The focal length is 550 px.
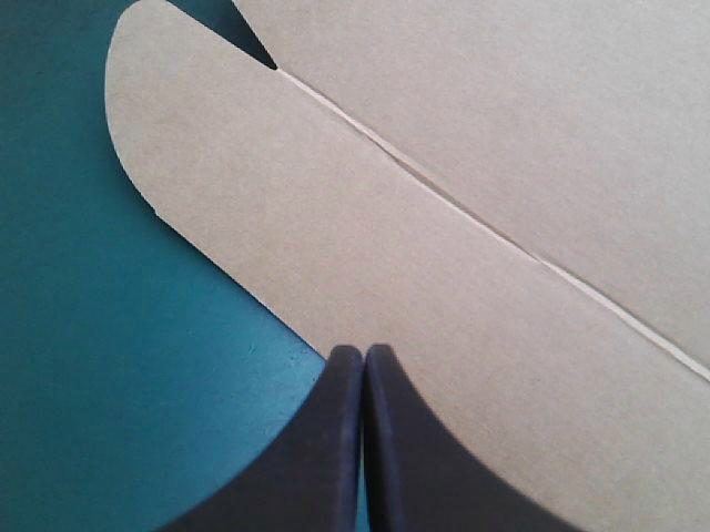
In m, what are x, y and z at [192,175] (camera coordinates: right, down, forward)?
(-0.089, -0.036, 0.302)

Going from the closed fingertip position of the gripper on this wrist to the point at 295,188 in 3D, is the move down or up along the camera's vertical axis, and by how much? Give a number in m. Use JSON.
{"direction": "up", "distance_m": 0.060}

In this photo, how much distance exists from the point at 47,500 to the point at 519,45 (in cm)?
34.2

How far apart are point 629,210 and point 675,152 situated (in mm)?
46

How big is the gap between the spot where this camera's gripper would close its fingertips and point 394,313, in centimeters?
15.3

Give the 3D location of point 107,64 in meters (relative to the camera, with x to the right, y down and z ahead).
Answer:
(-0.148, -0.105, 0.331)

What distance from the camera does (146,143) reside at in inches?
12.21

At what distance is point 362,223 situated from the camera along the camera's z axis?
0.954 ft

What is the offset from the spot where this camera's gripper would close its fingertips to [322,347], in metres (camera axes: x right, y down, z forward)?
(-0.017, 0.020, 0.144)

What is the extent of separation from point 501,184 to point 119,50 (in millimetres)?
241

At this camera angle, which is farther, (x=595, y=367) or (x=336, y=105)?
(x=336, y=105)

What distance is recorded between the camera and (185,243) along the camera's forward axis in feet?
0.953

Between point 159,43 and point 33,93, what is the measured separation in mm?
79

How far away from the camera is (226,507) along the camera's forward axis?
64 millimetres

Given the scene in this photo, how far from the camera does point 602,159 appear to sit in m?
0.300

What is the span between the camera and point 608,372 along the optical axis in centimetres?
25.8

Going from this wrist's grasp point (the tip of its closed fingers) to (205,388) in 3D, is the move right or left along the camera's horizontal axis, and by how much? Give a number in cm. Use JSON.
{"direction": "left", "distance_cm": 7.2}

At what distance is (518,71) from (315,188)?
0.140 metres

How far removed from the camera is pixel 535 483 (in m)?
0.241

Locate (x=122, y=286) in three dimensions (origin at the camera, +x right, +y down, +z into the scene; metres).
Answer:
(-0.118, 0.024, 0.282)

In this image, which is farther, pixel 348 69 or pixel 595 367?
pixel 348 69

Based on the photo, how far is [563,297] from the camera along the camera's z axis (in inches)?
10.71

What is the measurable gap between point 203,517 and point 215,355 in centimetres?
21.5

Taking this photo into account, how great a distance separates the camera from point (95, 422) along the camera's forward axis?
0.847 feet

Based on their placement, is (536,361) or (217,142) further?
(217,142)
